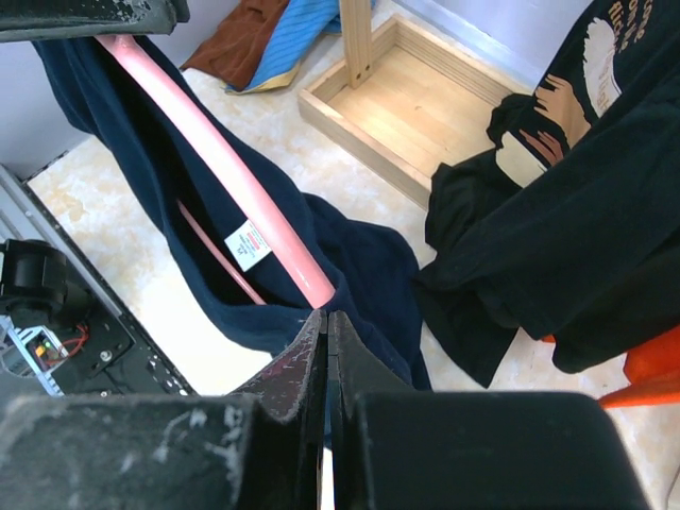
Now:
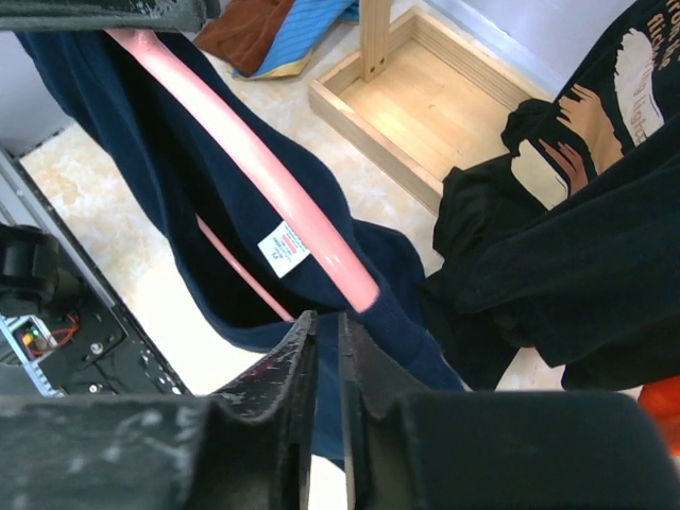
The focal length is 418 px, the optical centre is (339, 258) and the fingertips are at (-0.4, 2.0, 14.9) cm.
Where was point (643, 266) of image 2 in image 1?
[596, 224]
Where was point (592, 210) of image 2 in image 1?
[549, 179]
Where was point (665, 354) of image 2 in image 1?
[638, 316]
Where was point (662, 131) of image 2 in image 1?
[614, 104]
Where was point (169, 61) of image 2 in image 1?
[145, 62]
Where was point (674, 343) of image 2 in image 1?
[643, 304]
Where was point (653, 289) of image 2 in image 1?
[610, 247]
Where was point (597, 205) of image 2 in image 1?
[553, 173]
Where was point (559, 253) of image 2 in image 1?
[523, 221]
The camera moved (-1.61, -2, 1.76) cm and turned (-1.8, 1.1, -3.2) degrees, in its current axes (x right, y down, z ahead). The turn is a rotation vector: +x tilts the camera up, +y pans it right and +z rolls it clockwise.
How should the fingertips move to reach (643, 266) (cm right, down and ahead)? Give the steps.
Match in image 1: (596, 224)
Lens distortion: small
Without the rotation = (596, 224) rotated by (1.8, -1.1, 3.2) degrees = (588, 225)
Disparity in x = 588 - 643 = -55 px
Pixels from centre = 588 - 339 = 249 px
Depth = (focal length * move right - pixels from centre * move ahead) / disparity = (418 * (-1.61) - 249 * 1.76) / (-55) = (-672.98 - 438.24) / (-55) = -1111.22 / (-55) = 20.2 cm
Right of the camera ≈ 14.9 cm
Down from the camera ≈ 0.4 cm
From the fingertips = (right, down, depth) - fingertips = (14.9, 0.4, 20.2) - (-0.4, 2.0, 14.9) = (15.3, -1.6, 5.3) cm
Would the fingertips close on that exact spot? no
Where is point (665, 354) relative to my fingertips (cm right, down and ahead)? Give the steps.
Match in image 1: (638, 316)
Lens distortion: small
Without the rotation = (638, 316) rotated by (1.8, -1.1, 3.2) degrees = (621, 318)
Disparity in x = 621 - 665 = -44 px
Pixels from centre = 621 - 339 = 282 px
Depth = (focal length * move right - pixels from centre * move ahead) / disparity = (418 * (-1.61) - 282 * 1.76) / (-44) = (-672.98 - 496.32) / (-44) = -1169.3 / (-44) = 26.6 cm
Right of the camera ≈ 21.1 cm
Down from the camera ≈ 6.2 cm
From the fingertips = (right, down, depth) - fingertips = (21.1, 6.2, 26.6) - (-0.4, 2.0, 14.9) = (21.5, 4.2, 11.7) cm
Would the fingertips close on that exact spot? no
